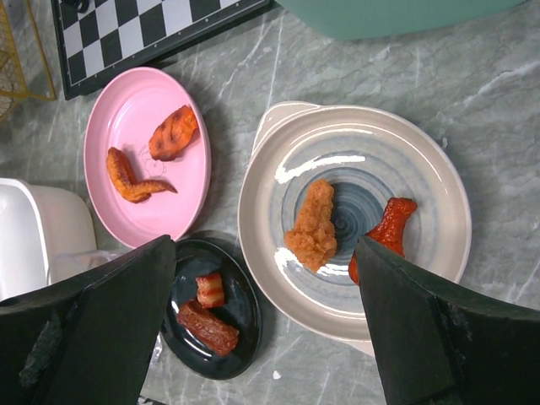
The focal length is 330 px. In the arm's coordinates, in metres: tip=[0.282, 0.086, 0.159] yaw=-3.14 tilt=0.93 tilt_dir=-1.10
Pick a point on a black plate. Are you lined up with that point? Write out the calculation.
Black plate: pixel (199, 257)
Where the gripper would land if it went straight down: (359, 213)
Error right in the picture ≈ -0.168 m
Error up in the picture ≈ -0.058 m
Picture right, in the arm's axes = (cos(yaw), sin(yaw)) = (cos(-3.14), sin(-3.14)) = (-1.000, -0.002)
Picture up, in the arm's axes = (-sin(yaw), cos(yaw)) = (0.002, -1.000)
Move = error right × picture right + error up × picture up = -0.168 × (-1.000, -0.002) + (-0.058) × (0.002, -1.000) = (0.168, 0.058) m
Target = tip + move = (0.282, 0.086) + (0.168, 0.058) = (0.450, 0.144) m
Length of the move = √(0.168² + 0.058²) = 0.178 m
Lined up (within 0.02 m)? 0.178 ≥ 0.02, so no
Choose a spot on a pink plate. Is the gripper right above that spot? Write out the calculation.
Pink plate: pixel (141, 97)
Where the gripper would land if it went straight down: (359, 213)
Error right in the picture ≈ -0.253 m
Error up in the picture ≈ 0.118 m
Picture right, in the arm's axes = (cos(yaw), sin(yaw)) = (cos(-3.14), sin(-3.14)) = (-1.000, -0.002)
Picture up, in the arm's axes = (-sin(yaw), cos(yaw)) = (0.002, -1.000)
Move = error right × picture right + error up × picture up = -0.253 × (-1.000, -0.002) + 0.118 × (0.002, -1.000) = (0.253, -0.117) m
Target = tip + move = (0.282, 0.086) + (0.253, -0.117) = (0.535, -0.031) m
Length of the move = √(0.253² + (-0.117)²) = 0.279 m
Lined up (within 0.02 m)? 0.279 ≥ 0.02, so no
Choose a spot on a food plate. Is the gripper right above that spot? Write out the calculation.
Food plate: pixel (369, 152)
Where the gripper would land if it went straight down: (359, 213)
Error right in the picture ≈ 0.007 m
Error up in the picture ≈ 0.048 m
Picture right, in the arm's axes = (cos(yaw), sin(yaw)) = (cos(-3.14), sin(-3.14)) = (-1.000, -0.002)
Picture up, in the arm's axes = (-sin(yaw), cos(yaw)) = (0.002, -1.000)
Move = error right × picture right + error up × picture up = 0.007 × (-1.000, -0.002) + 0.048 × (0.002, -1.000) = (-0.007, -0.048) m
Target = tip + move = (0.282, 0.086) + (-0.007, -0.048) = (0.275, 0.038) m
Length of the move = √((-0.007)² + (-0.048)²) = 0.049 m
Lined up (within 0.02 m)? 0.049 ≥ 0.02, so no
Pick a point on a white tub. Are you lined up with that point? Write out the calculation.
White tub: pixel (45, 221)
Where the gripper would land if it went straight down: (359, 213)
Error right in the picture ≈ -0.344 m
Error up in the picture ≈ -0.024 m
Picture right, in the arm's axes = (cos(yaw), sin(yaw)) = (cos(-3.14), sin(-3.14)) = (-1.000, -0.002)
Picture up, in the arm's axes = (-sin(yaw), cos(yaw)) = (0.002, -1.000)
Move = error right × picture right + error up × picture up = -0.344 × (-1.000, -0.002) + (-0.024) × (0.002, -1.000) = (0.344, 0.025) m
Target = tip + move = (0.282, 0.086) + (0.344, 0.025) = (0.626, 0.111) m
Length of the move = √(0.344² + 0.025²) = 0.345 m
Lined up (within 0.02 m)? 0.345 ≥ 0.02, so no
